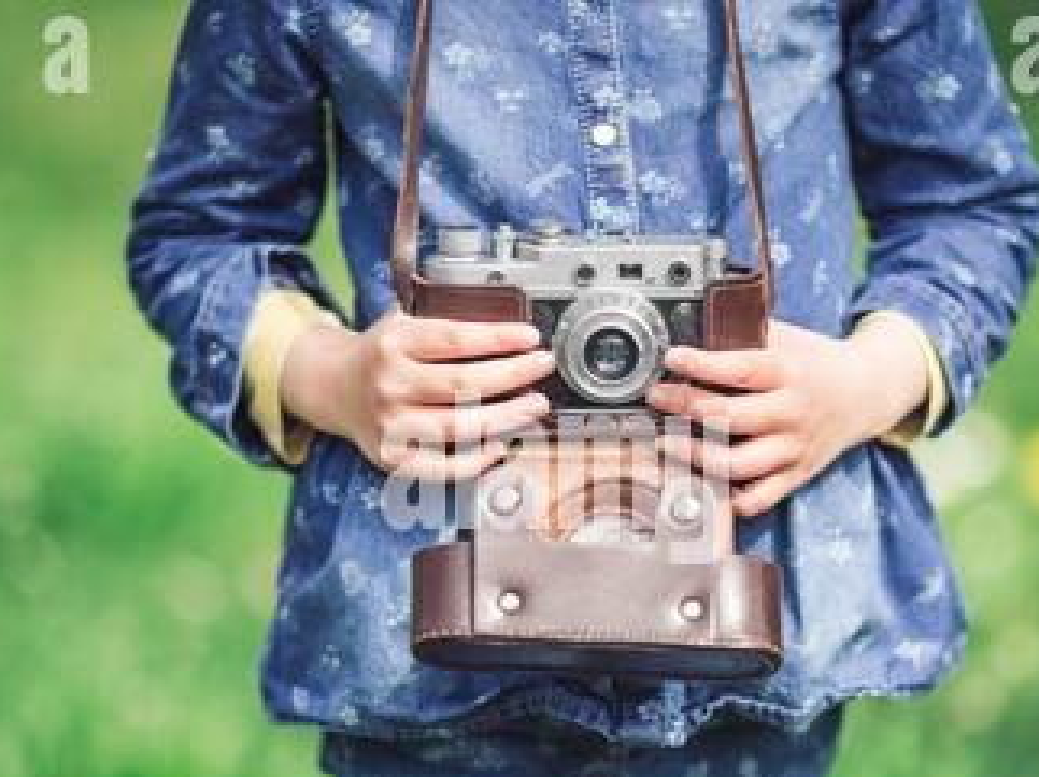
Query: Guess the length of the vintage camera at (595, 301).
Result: approx. 0.4 feet
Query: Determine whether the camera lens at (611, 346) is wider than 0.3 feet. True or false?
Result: false
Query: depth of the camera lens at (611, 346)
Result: approx. 4.2 feet
